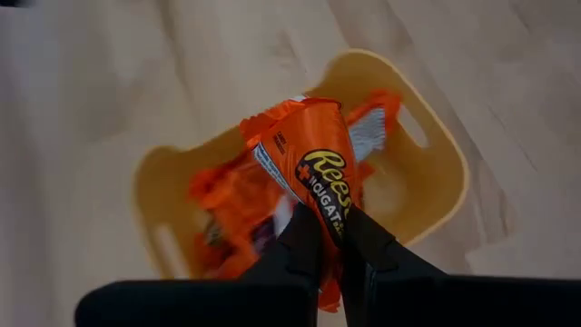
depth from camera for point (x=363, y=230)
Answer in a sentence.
The z-distance from the camera to point (x=363, y=230) is 8.0cm.
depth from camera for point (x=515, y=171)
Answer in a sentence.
The z-distance from the camera to point (x=515, y=171) is 20.2cm.
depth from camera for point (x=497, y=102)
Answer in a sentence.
The z-distance from the camera to point (x=497, y=102) is 21.8cm.
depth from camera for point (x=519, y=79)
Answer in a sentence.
The z-distance from the camera to point (x=519, y=79) is 22.3cm.
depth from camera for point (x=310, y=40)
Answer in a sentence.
The z-distance from the camera to point (x=310, y=40) is 23.7cm.
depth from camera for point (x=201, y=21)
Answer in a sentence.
The z-distance from the camera to point (x=201, y=21) is 24.5cm.
